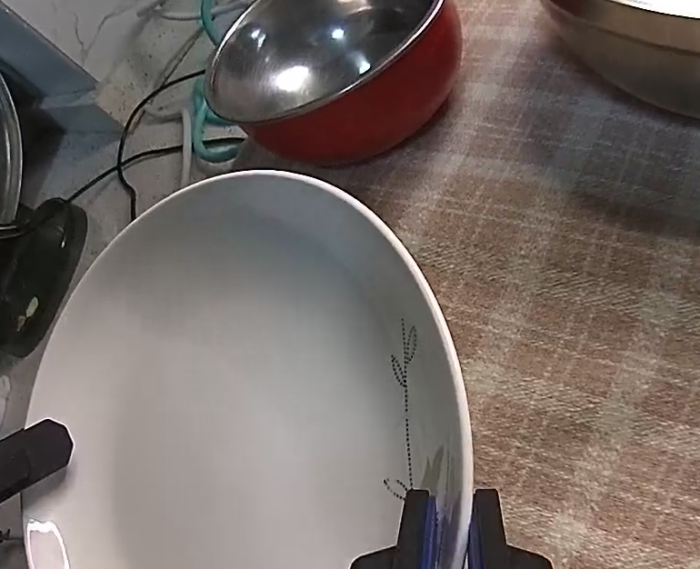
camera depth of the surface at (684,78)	13.9 cm
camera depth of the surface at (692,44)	12.1 cm
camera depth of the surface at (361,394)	15.2 cm
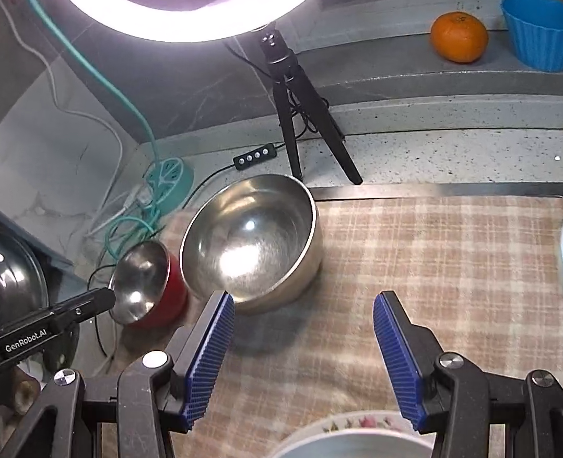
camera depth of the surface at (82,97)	51.2 cm
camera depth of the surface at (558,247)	22.0 cm
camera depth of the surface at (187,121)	54.5 cm
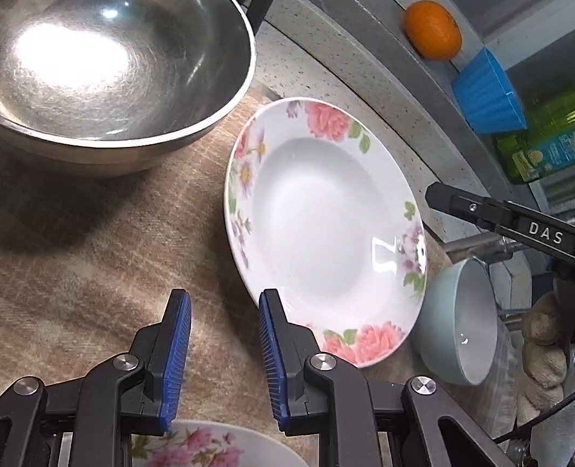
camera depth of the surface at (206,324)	17.0 cm
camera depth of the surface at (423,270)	25.1 cm
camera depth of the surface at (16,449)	4.0 cm
